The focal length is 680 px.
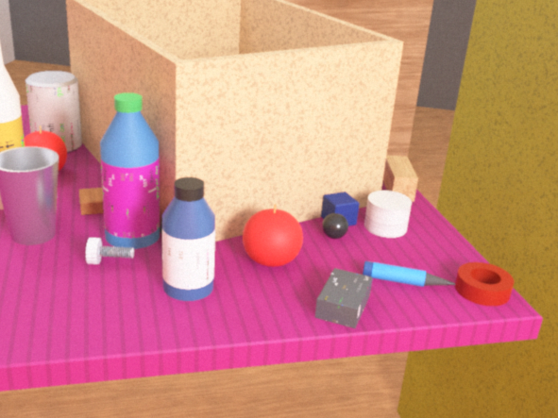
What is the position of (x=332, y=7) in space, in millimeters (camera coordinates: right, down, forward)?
(223, -840, 2849)

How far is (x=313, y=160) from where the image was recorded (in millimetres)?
841

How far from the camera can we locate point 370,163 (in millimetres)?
895

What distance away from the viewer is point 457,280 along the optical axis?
2.467ft

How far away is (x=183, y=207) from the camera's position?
0.662 m

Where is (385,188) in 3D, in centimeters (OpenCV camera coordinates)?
(15.2, -3.0, 98.1)

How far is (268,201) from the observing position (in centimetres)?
83.0

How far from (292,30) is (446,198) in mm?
632

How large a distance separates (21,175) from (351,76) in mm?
395

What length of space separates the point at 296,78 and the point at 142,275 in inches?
11.03

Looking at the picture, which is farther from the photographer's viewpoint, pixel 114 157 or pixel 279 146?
pixel 279 146

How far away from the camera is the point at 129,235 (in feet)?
2.540

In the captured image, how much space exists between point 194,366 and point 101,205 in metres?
0.294

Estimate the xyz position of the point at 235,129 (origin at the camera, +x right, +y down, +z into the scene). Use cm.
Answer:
(-4.9, -8.9, 76.0)

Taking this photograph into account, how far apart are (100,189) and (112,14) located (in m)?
0.308

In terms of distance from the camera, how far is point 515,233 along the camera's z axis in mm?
1248

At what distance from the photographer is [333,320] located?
68.3cm

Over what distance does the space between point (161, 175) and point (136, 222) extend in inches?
2.44

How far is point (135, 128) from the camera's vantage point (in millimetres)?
732
